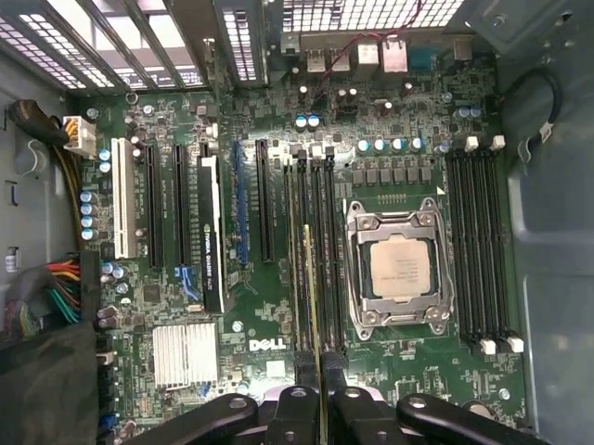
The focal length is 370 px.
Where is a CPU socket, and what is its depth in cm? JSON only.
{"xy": [399, 282], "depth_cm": 26.8}
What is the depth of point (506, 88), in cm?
27.5
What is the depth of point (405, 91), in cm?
27.7
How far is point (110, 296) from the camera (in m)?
0.269
